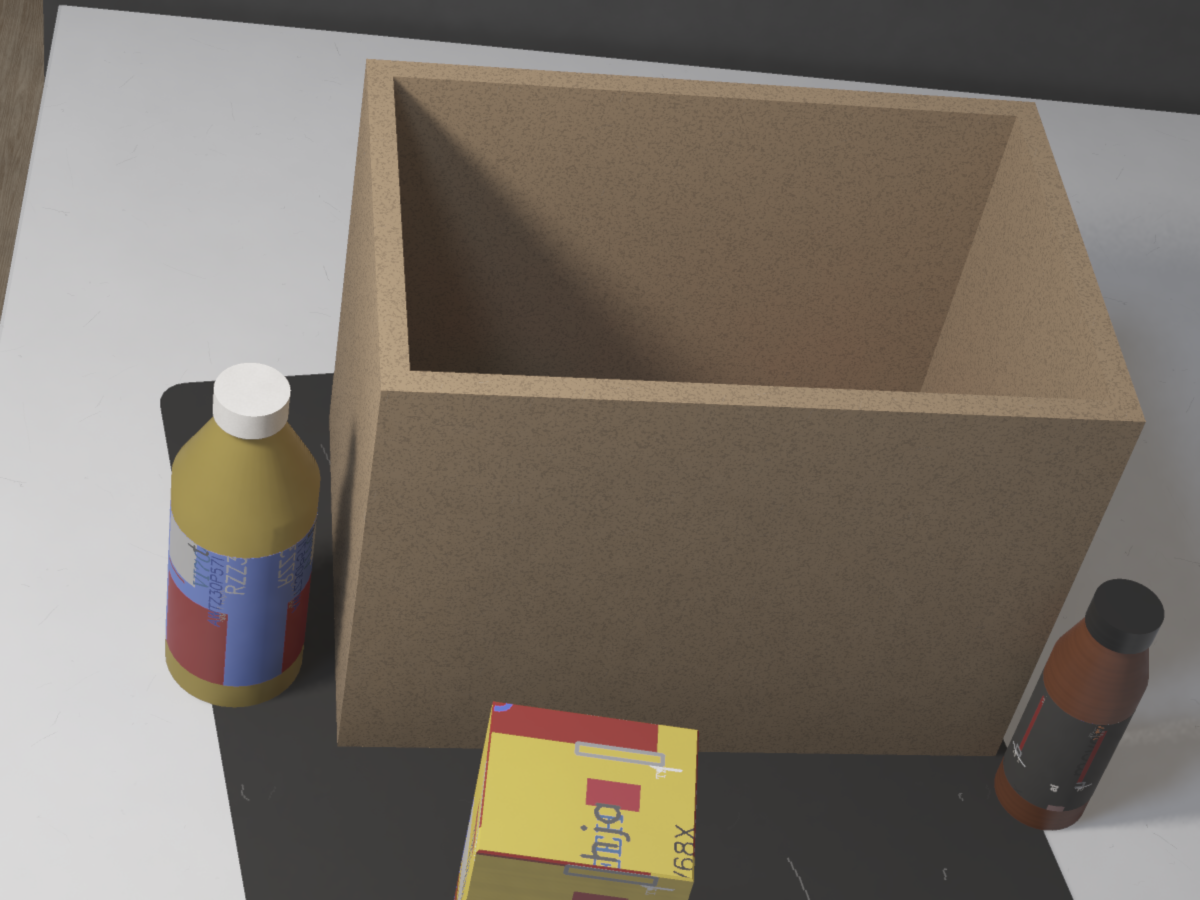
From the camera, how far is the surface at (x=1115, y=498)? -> Approx. 1228 mm.
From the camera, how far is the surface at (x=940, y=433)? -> Approx. 935 mm.
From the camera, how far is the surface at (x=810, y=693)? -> Approx. 1050 mm.
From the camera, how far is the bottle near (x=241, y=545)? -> Approx. 975 mm.
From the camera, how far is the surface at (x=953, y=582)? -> Approx. 1003 mm.
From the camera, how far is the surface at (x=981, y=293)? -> Approx. 1107 mm.
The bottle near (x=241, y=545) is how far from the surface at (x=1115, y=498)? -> Approx. 482 mm.
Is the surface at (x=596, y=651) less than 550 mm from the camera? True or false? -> False.
